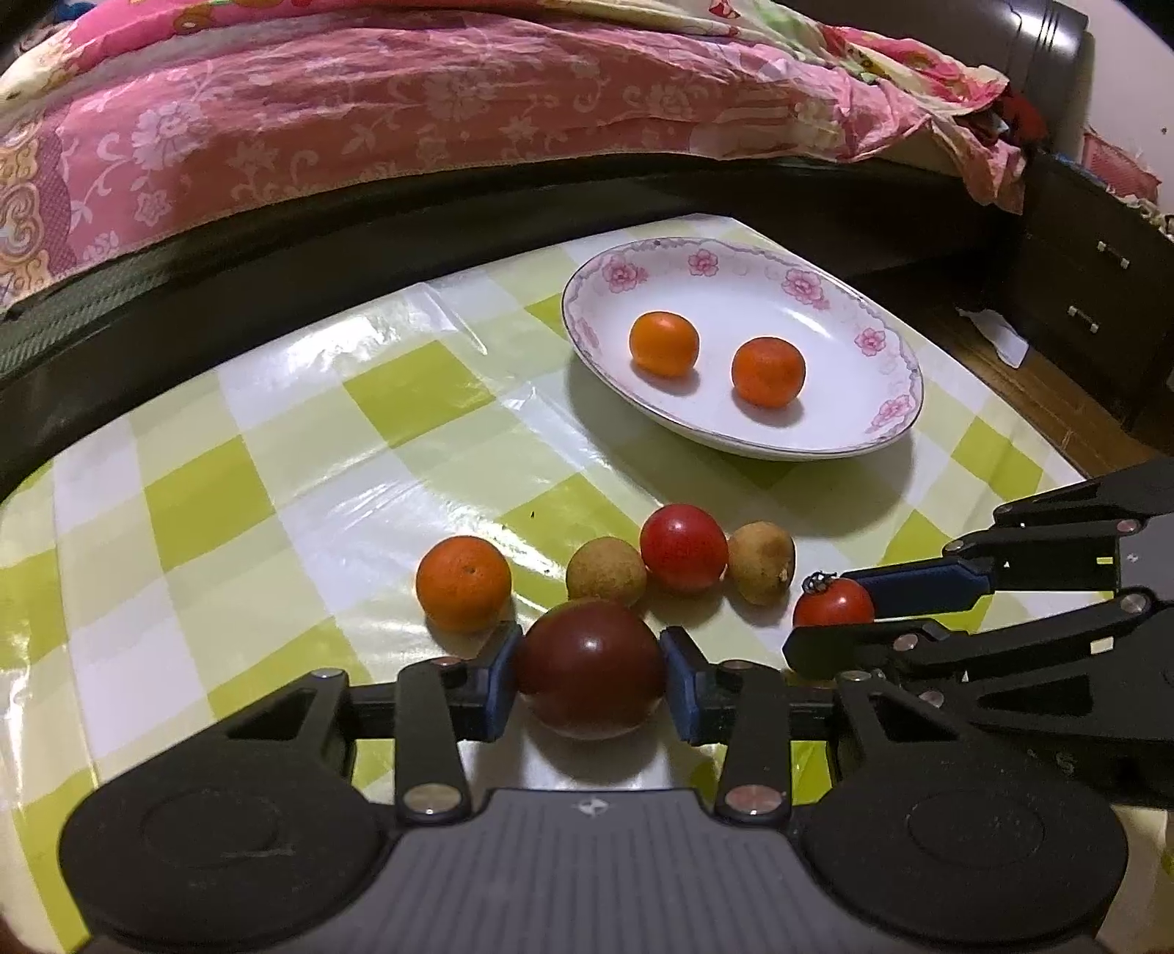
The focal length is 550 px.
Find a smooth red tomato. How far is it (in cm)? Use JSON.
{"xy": [684, 549], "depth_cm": 17.2}
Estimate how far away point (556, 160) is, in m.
0.302
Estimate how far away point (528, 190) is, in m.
0.297
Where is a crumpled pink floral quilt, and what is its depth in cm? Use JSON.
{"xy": [352, 110], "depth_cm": 21.0}
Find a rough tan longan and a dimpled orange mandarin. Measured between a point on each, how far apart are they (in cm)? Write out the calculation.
Rough tan longan: at (607, 571), depth: about 17.0 cm
Dimpled orange mandarin: at (464, 583), depth: about 15.9 cm
Offset in the image plane: about 4.3 cm
Depth offset = 17.0 - 15.9 = 1.1 cm
Distance = sqrt(offset in the image plane^2 + depth offset^2) = sqrt(4.3^2 + 1.1^2) = 4.4 cm
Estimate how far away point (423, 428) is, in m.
0.228
